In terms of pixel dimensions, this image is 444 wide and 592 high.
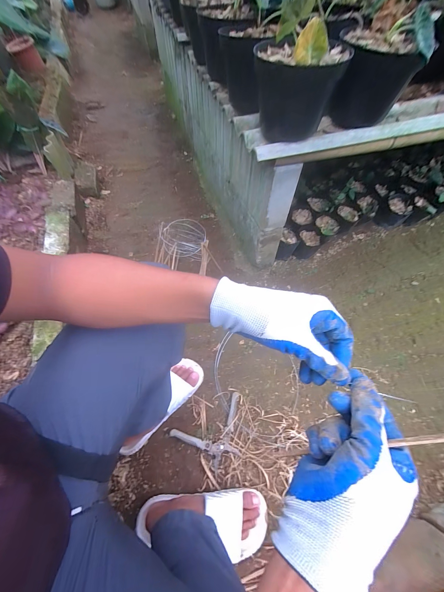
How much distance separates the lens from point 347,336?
25.0 centimetres

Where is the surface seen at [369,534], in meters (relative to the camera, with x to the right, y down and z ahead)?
(0.103, 0.165, 0.163)

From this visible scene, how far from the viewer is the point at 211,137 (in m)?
0.871

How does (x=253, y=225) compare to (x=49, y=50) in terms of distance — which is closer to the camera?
(x=253, y=225)

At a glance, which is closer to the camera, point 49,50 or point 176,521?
point 176,521

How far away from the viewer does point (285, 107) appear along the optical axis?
0.455 metres

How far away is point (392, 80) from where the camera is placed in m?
0.433

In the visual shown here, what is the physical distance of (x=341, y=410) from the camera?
223 millimetres

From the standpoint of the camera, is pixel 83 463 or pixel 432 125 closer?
pixel 83 463

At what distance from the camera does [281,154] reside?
491 mm

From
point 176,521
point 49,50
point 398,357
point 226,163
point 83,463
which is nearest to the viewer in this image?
point 83,463

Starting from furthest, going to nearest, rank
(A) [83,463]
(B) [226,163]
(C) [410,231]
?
(C) [410,231] > (B) [226,163] > (A) [83,463]

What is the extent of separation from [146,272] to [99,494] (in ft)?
1.167

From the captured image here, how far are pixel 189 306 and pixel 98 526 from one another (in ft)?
1.119

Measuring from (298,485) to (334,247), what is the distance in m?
0.868

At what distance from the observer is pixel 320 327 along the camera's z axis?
24.9 cm

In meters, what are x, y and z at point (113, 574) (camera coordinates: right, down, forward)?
(-0.127, 0.326, 0.275)

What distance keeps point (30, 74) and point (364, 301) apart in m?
2.326

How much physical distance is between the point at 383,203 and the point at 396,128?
0.427 meters

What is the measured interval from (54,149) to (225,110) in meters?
0.807

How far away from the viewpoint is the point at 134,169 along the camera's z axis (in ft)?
3.814

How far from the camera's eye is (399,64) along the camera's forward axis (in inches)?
16.02

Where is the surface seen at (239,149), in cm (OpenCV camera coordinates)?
(4.9, -41.6, 66.4)
